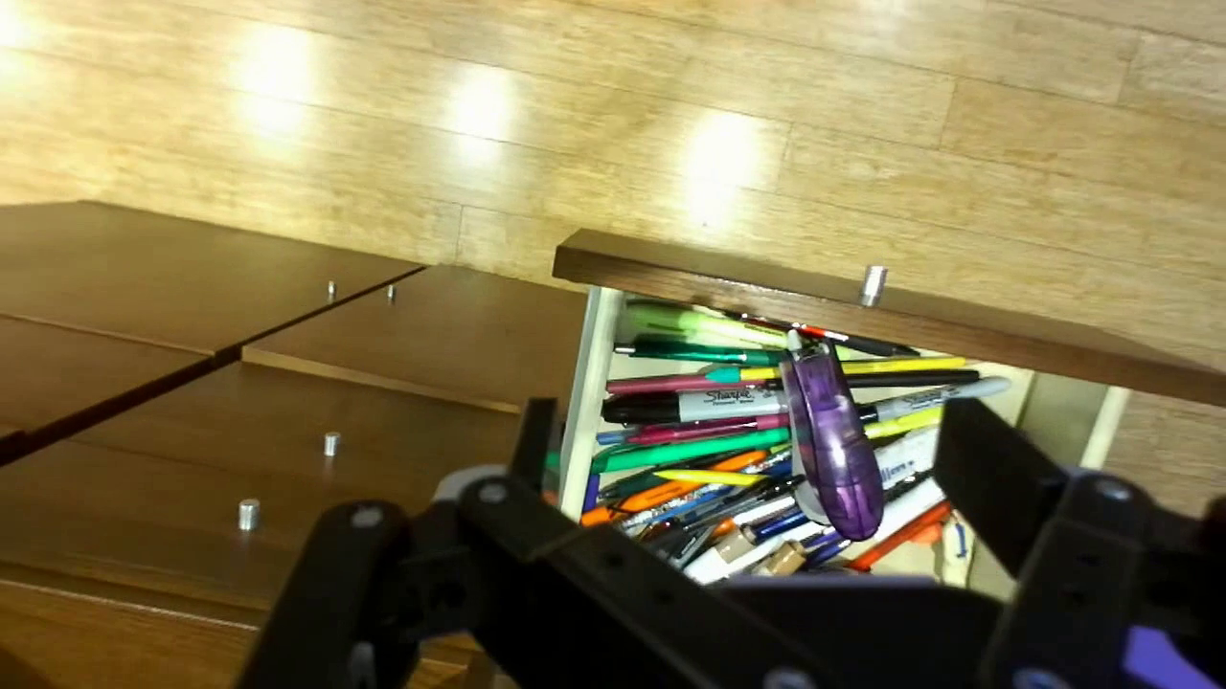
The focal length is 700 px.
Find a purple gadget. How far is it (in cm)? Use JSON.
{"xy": [841, 455], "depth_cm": 40.7}
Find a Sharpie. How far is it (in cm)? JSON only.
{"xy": [704, 407], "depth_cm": 45.9}
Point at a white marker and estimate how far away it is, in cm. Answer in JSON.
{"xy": [909, 457], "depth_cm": 45.5}
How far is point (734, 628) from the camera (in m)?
0.077
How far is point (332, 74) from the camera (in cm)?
131.7
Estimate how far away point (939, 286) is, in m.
1.360
